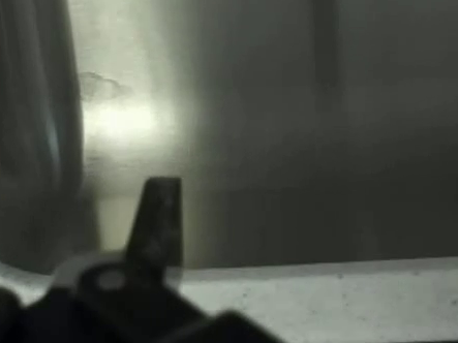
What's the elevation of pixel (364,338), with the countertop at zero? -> 0 millimetres.
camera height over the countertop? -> 259 millimetres.
